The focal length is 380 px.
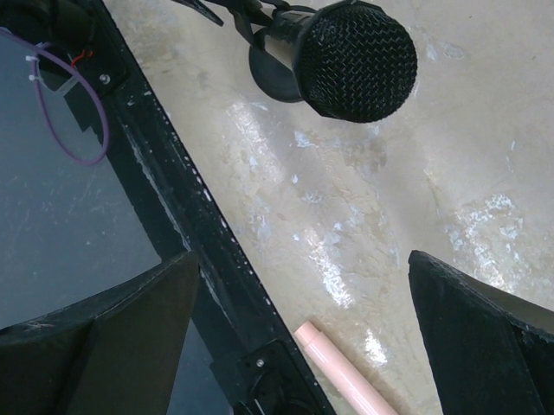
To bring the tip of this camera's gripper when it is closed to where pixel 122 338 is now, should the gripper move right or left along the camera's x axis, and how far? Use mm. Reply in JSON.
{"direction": "left", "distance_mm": 45}

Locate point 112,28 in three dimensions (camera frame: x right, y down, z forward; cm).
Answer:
(-23.1, -25.3, 54.9)

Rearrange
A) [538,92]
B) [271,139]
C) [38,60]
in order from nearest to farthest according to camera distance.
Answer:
[538,92] → [271,139] → [38,60]

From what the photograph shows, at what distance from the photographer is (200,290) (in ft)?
1.66

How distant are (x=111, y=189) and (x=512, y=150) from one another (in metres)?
0.51

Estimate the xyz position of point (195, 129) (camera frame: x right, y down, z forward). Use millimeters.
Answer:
(-107, -103, 507)

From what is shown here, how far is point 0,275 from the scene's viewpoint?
65.1 centimetres

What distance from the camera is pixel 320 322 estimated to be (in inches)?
17.71

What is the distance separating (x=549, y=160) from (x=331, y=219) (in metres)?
0.23

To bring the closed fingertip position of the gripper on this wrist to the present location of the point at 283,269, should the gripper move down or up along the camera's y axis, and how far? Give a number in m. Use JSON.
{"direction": "down", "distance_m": 0.048}

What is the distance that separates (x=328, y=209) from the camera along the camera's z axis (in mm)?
441

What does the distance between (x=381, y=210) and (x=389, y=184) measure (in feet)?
0.10

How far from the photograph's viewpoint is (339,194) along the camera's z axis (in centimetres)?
43.5

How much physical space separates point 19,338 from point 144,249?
1.618 ft

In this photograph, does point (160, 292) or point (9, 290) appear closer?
point (160, 292)

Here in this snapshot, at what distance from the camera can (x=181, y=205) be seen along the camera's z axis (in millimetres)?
516

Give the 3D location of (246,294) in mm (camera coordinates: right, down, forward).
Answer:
(-38, 111, 484)

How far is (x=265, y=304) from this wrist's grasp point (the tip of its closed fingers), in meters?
0.34

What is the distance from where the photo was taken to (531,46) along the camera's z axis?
1.163 ft

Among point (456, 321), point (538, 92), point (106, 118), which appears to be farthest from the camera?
point (106, 118)

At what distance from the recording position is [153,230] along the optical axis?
530mm

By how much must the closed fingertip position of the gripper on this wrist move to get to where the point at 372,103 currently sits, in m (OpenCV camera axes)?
(0.029, -0.070, 0.002)

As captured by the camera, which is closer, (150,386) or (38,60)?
(150,386)

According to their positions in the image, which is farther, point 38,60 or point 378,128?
point 38,60

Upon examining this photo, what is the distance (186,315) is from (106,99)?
0.51 m

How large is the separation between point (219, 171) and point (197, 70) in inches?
5.38

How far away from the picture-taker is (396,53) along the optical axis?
0.14m
